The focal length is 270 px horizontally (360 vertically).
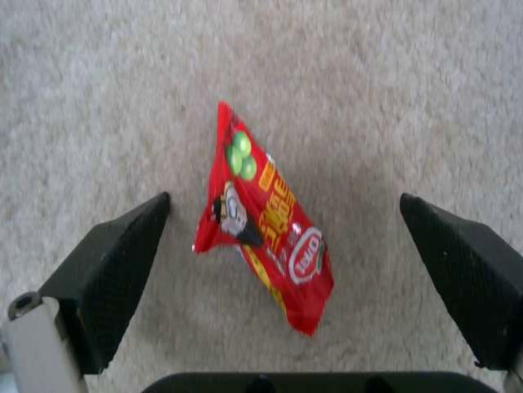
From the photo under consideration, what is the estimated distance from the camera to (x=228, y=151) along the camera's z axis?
116 millimetres

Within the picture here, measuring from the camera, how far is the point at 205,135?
130 mm

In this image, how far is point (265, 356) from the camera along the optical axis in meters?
0.130

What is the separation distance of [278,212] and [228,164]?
0.090 ft

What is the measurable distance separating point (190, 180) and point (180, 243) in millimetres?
24

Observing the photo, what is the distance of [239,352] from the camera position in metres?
0.129

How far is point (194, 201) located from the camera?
129mm

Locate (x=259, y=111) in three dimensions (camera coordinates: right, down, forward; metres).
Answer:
(-0.002, -0.031, 0.131)

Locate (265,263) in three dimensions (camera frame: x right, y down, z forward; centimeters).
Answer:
(0.1, 2.3, 11.8)

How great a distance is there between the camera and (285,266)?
118 mm

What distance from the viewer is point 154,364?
0.419ft

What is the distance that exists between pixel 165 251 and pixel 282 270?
5.7 cm

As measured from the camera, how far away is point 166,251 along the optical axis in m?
0.129

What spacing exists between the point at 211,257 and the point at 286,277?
0.037 m

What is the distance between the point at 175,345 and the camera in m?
0.127

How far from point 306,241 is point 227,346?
5.4cm

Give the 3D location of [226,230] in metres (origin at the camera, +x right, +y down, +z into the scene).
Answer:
(-0.016, 0.011, 0.115)
